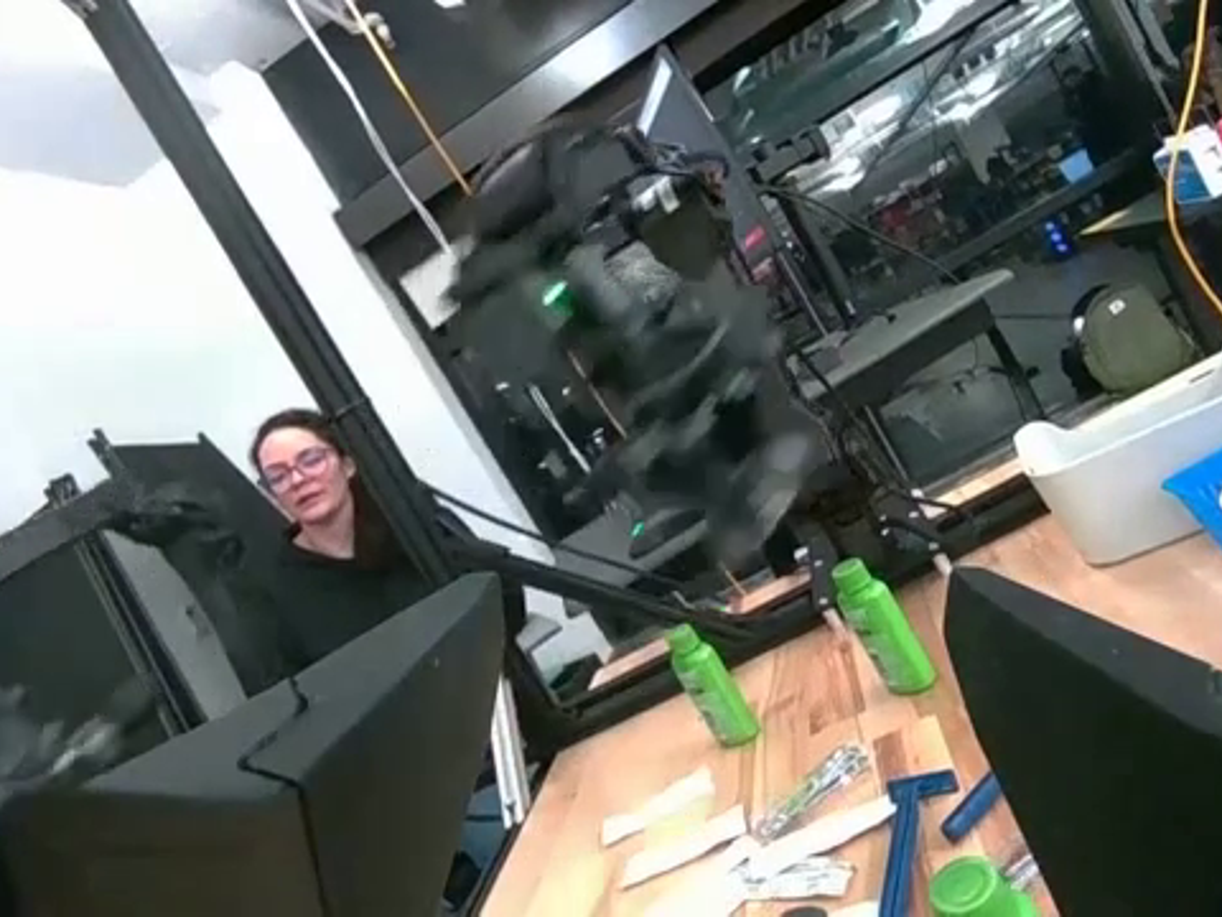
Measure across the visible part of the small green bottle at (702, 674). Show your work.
Actual size ≈ 10.0 cm
Opposite edges: (675, 631), (746, 743)
Size in the image = √((746 − 675)² + (743 − 631)²) = 133 px
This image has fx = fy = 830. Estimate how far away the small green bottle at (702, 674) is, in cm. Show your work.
Distance from the camera = focal length × actual size ÷ size in the image = 830 × 10.0 ÷ 133 = 62.4 cm
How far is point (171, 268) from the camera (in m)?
3.053
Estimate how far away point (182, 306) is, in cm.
305.2
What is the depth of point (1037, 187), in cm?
350.8
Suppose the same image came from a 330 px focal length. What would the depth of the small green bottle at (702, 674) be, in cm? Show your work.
Distance from the camera = focal length × actual size ÷ size in the image = 330 × 10.0 ÷ 133 = 24.8 cm
